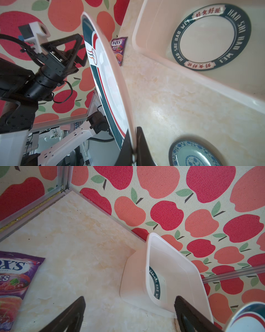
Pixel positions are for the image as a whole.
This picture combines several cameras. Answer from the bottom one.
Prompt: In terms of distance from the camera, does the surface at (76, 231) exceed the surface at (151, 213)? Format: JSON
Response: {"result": false}

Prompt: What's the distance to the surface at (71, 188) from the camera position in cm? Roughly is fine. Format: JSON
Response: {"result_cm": 47}

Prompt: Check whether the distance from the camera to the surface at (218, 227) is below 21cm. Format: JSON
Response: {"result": false}

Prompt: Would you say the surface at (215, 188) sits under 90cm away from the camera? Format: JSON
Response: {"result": true}

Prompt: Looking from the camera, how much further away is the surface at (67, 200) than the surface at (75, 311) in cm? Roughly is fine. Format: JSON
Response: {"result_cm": 33}

